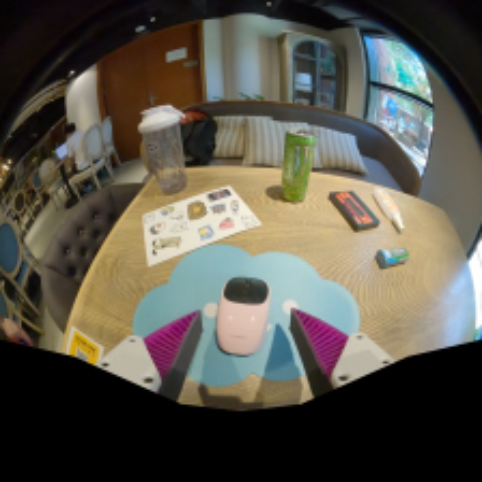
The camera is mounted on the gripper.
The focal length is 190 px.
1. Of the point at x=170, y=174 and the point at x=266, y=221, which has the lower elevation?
point at x=266, y=221
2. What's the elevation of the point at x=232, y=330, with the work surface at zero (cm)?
3.8
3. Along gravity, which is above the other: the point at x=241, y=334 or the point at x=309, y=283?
point at x=241, y=334
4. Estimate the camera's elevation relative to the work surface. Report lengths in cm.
24.2
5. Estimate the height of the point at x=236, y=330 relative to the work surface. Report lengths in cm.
3.9
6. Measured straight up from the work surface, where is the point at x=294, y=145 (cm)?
12.6
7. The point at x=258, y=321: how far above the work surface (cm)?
4.0
